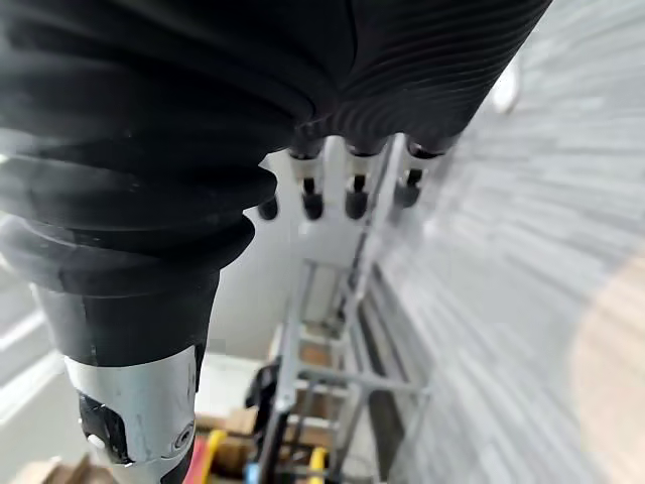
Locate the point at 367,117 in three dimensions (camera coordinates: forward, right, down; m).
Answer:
(0.088, 0.015, -0.039)

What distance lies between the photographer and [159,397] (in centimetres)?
6.5

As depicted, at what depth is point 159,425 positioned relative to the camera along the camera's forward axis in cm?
6.8

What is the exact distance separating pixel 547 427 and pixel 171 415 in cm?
103.6

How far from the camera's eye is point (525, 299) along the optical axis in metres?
0.938

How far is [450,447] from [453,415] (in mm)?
107

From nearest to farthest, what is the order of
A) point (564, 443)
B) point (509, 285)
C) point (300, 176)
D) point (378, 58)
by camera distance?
point (378, 58) → point (300, 176) → point (564, 443) → point (509, 285)

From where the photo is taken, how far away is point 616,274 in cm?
69.4

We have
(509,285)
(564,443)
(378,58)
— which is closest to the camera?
(378,58)

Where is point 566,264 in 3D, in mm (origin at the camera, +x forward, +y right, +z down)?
(827, 684, 29)

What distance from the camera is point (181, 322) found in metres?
0.061

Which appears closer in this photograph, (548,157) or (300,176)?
(300,176)

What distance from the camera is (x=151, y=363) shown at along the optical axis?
0.061 metres

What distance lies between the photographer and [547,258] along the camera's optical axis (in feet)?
2.923

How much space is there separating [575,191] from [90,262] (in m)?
1.113

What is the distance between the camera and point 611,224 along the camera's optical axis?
0.728m

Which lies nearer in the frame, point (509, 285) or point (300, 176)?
point (300, 176)

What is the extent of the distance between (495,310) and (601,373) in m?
0.383

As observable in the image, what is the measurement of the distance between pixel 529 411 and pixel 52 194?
3.650 ft

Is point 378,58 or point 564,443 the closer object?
point 378,58

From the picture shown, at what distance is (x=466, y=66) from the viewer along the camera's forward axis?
2.75 inches

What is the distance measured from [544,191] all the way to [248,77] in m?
1.169

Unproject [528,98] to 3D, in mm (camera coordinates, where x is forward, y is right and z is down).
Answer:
(1117, 785, -569)
